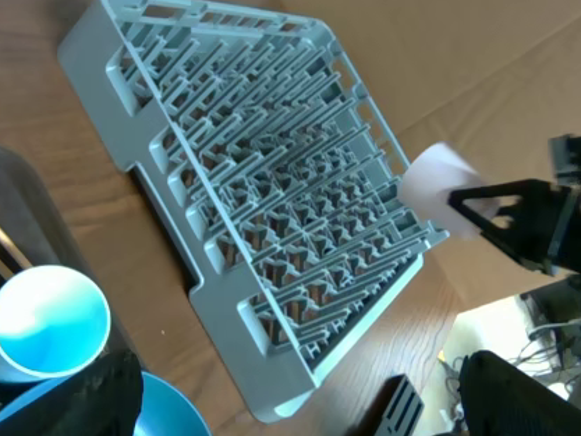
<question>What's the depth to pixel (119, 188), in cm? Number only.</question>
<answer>49.8</answer>
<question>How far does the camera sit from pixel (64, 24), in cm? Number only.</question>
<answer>54.0</answer>
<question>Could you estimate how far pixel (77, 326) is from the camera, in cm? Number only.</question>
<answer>34.4</answer>
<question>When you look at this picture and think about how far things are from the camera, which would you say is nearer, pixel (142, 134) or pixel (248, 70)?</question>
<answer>pixel (142, 134)</answer>
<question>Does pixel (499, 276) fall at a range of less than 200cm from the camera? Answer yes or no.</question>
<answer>Yes</answer>
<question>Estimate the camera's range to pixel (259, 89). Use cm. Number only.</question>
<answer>68.1</answer>
